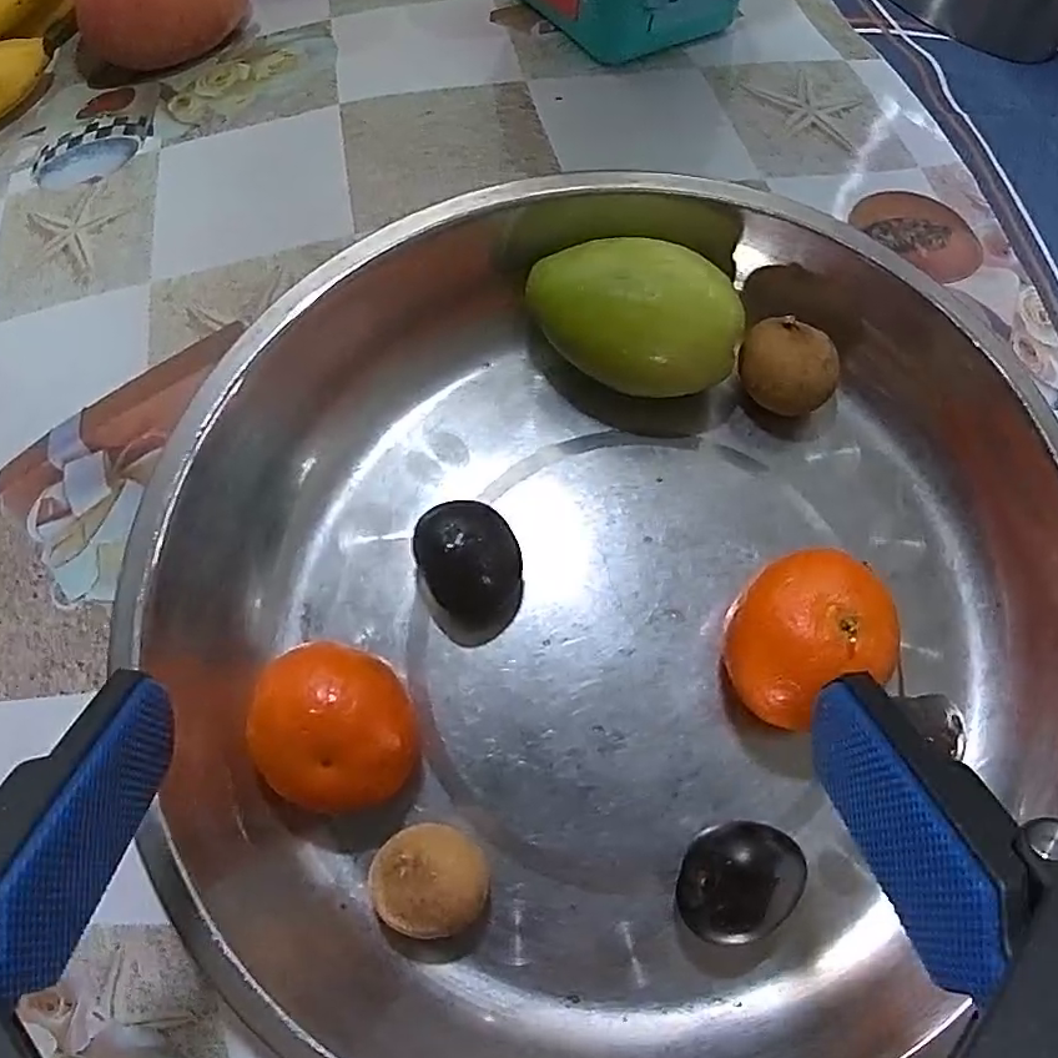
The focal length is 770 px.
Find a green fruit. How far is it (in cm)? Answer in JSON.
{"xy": [639, 315], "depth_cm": 17.5}
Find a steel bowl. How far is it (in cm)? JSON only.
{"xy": [577, 1034], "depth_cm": 13.7}
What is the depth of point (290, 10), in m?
0.279
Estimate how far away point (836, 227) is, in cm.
18.3
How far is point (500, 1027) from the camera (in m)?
0.138
